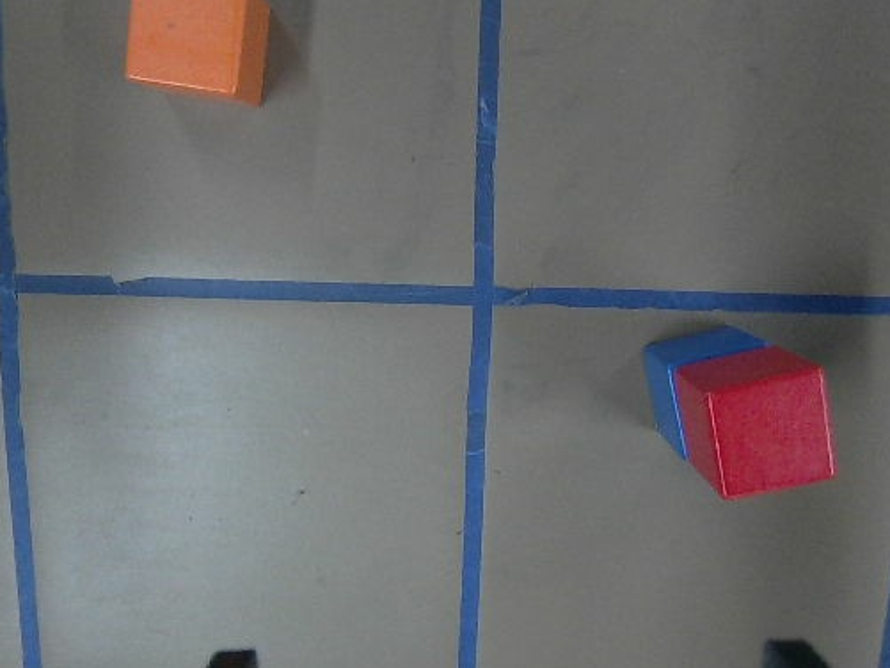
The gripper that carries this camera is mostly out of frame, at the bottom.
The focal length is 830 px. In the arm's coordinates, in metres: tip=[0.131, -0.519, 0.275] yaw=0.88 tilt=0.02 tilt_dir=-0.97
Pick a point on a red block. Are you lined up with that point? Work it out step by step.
Red block: at (754, 405)
Going straight down, the gripper lands at: (470, 409)
Gap right in the image ≈ 0.115 m
Gap up in the image ≈ 0.016 m
Image right, in the arm's axes = (cos(yaw), sin(yaw)) = (cos(0.88), sin(0.88)) = (0.637, 0.771)
Image up, in the arm's axes = (-sin(yaw), cos(yaw)) = (-0.771, 0.637)
Move = gap right × image right + gap up × image up = 0.115 × (0.637, 0.771) + 0.016 × (-0.771, 0.637) = (0.061, 0.099) m
Goal = tip + move = (0.131, -0.519) + (0.061, 0.099) = (0.192, -0.420) m
Distance to move = √(0.061² + 0.099²) = 0.116 m
Lined up (within 0.02 m)? 0.116 ≥ 0.02, so no
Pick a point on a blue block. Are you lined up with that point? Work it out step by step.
Blue block: at (667, 356)
Going straight down, the gripper lands at: (470, 409)
Gap right in the image ≈ 0.095 m
Gap up in the image ≈ 0.029 m
Image right, in the arm's axes = (cos(yaw), sin(yaw)) = (cos(0.88), sin(0.88)) = (0.637, 0.771)
Image up, in the arm's axes = (-sin(yaw), cos(yaw)) = (-0.771, 0.637)
Move = gap right × image right + gap up × image up = 0.095 × (0.637, 0.771) + 0.029 × (-0.771, 0.637) = (0.038, 0.092) m
Goal = tip + move = (0.131, -0.519) + (0.038, 0.092) = (0.169, -0.427) m
Distance to move = √(0.038² + 0.092²) = 0.100 m
Lined up (within 0.02 m)? 0.100 ≥ 0.02, so no
